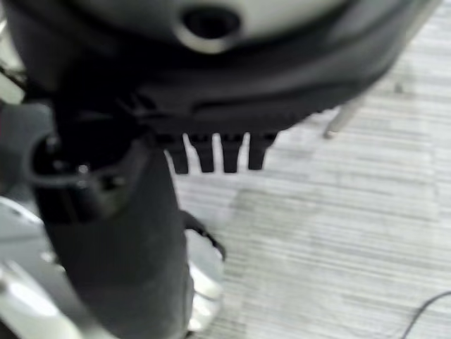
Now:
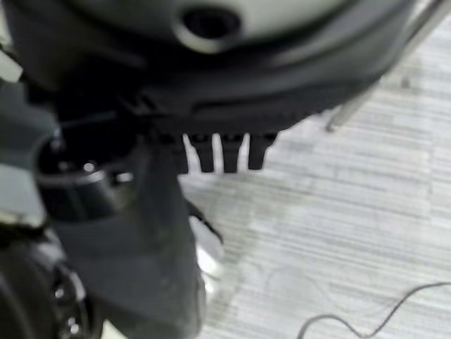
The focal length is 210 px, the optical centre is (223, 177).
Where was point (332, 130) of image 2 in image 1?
[329, 136]
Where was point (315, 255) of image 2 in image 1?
[324, 264]
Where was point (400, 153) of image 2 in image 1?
[401, 156]
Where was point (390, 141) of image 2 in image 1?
[390, 145]
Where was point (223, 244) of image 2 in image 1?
[226, 256]
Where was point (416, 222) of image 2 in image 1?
[426, 224]
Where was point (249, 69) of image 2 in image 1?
on the gripper
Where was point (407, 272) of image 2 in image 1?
[423, 279]
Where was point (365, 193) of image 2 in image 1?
[370, 198]
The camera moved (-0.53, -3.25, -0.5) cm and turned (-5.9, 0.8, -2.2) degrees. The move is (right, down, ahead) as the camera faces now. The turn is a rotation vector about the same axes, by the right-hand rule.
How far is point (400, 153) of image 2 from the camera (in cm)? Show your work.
In image 1: (401, 156)
Lens distortion: small
Without the rotation = (401, 156) rotated by (5.9, -0.8, 2.2) degrees = (400, 141)
Shift in y = 141 − 153 = -12 px
Pixels from centre = 141 − 177 = -36 px
Depth = (focal length × move down − pixels from centre × move ahead) ÷ shift = (210 × (-3.25) − (-36) × (-0.5)) ÷ (-12) = (-682.5 − 18) ÷ (-12) = -700.5 ÷ (-12) = 58.4 cm
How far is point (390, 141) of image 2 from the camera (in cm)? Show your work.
In image 1: (390, 145)
Lens distortion: small
Without the rotation = (390, 145) rotated by (5.9, -0.8, 2.2) degrees = (390, 129)
Shift in y = 129 − 141 = -12 px
Pixels from centre = 129 − 177 = -48 px
Depth = (focal length × move down − pixels from centre × move ahead) ÷ shift = (210 × (-3.25) − (-48) × (-0.5)) ÷ (-12) = (-682.5 − 24) ÷ (-12) = -706.5 ÷ (-12) = 58.9 cm
